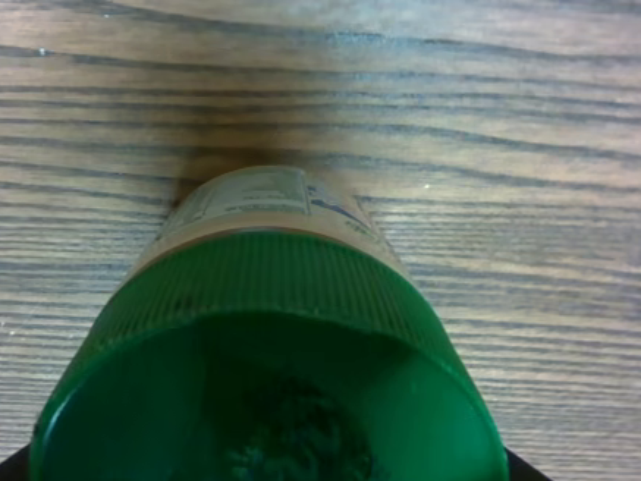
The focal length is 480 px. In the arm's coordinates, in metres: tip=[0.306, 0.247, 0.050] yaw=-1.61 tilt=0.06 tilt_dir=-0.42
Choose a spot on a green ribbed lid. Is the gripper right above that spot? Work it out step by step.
Green ribbed lid: pixel (266, 404)
Spot straight below the gripper: (269, 308)
Offset right in the image ≈ -0.001 m
Offset up in the image ≈ 0.028 m (measured in the arm's xy plane; from this camera angle, the point appears below the landing spot)
Image right, in the arm's axes = (cos(yaw), sin(yaw)) = (cos(-1.61), sin(-1.61)) = (-0.039, -0.999)
Image up, in the arm's axes = (-sin(yaw), cos(yaw)) = (0.999, -0.039)
Move = offset right × image right + offset up × image up = -0.001 × (-0.039, -0.999) + 0.028 × (0.999, -0.039) = (0.028, 0.000) m
Target = tip + move = (0.306, 0.247) + (0.028, 0.000) = (0.334, 0.247) m
Length of the move = √(0.028² + 0.000²) = 0.028 m
Lined up (within 0.02 m)? 0.028 ≥ 0.02, so no
